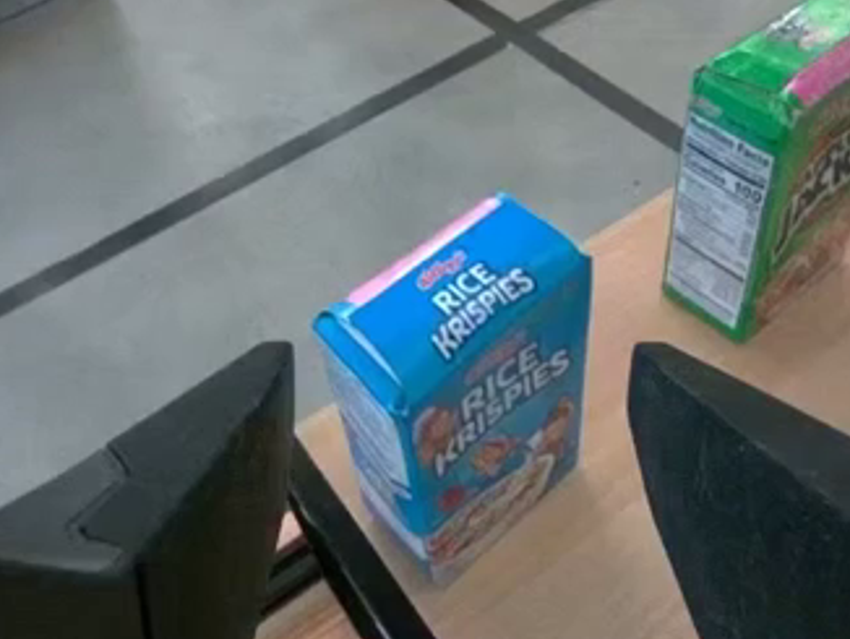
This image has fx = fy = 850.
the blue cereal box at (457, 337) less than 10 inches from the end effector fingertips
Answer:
yep
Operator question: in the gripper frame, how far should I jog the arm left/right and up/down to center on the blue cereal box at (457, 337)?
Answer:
right by 0.2 inches, down by 1.8 inches
